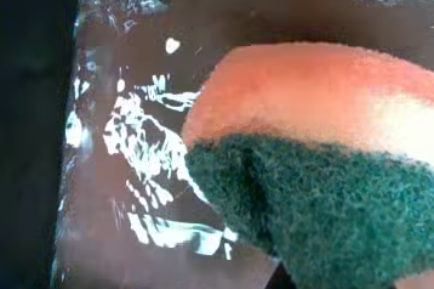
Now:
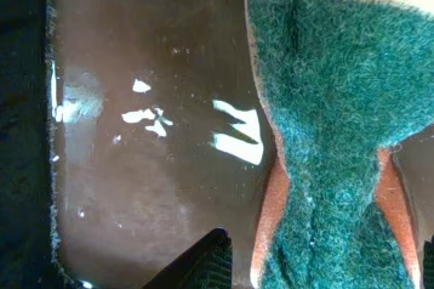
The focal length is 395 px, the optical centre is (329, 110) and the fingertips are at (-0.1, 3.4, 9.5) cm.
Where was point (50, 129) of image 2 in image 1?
[62, 174]
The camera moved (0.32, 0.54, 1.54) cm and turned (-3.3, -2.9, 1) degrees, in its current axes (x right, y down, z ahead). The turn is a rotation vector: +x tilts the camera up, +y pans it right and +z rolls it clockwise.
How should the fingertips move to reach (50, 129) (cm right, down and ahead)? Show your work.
Same point in image 1: (62, 174)
Lens distortion: small
Corrected for the turn = (62, 174) rotated by (3.3, 2.9, -1) degrees = (93, 153)
Disparity in x = 93 - 50 = 43 px
Pixels from centre = 93 - 329 = -236 px
Depth = (focal length * move right - pixels from centre * move ahead) / disparity = (395 * 0.32 - (-236) * 1.54) / 43 = (126.4 - (-363.44)) / 43 = 489.84 / 43 = 11.4 cm
Right of the camera: about -8.2 cm
Down from the camera: about 0.6 cm
From the fingertips = (right, down, depth) - fingertips = (-8.2, 0.6, 11.4) - (-0.1, 3.4, 9.5) = (-8.1, -2.8, 1.9) cm
Between the fingers? no
